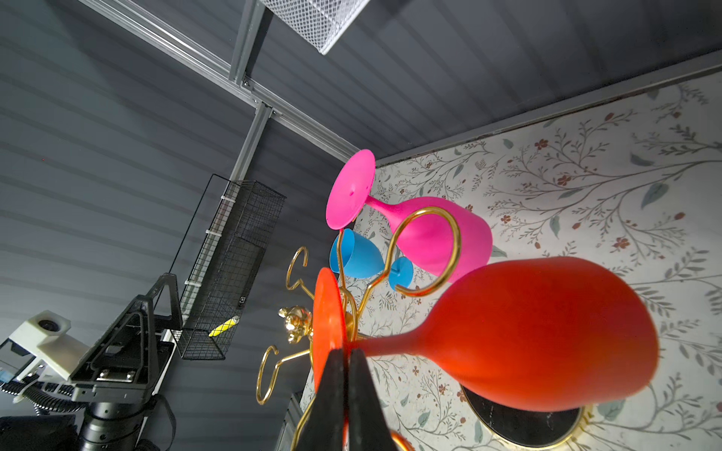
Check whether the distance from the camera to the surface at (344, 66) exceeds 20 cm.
Yes.
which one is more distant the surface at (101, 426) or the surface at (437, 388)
surface at (437, 388)
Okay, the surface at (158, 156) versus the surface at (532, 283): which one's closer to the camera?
surface at (532, 283)
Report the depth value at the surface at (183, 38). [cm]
60.0
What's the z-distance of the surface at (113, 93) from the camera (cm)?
56.4
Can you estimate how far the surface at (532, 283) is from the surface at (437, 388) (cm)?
40.2
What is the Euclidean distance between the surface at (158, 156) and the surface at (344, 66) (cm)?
48.0
